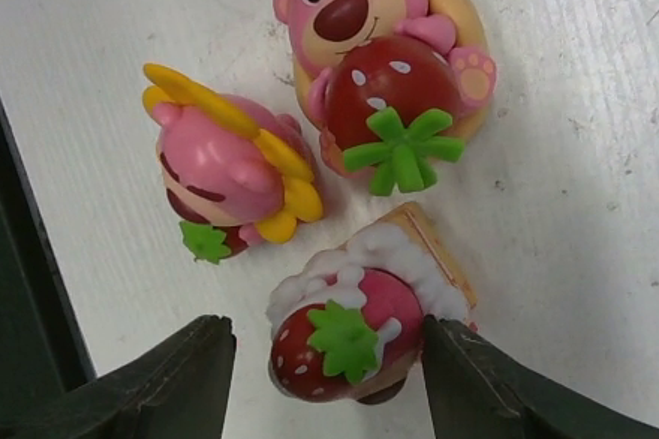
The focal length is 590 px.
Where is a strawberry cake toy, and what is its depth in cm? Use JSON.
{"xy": [348, 316], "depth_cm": 12.6}
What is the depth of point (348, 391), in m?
0.13
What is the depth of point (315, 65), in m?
0.15
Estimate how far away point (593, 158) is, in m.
0.16
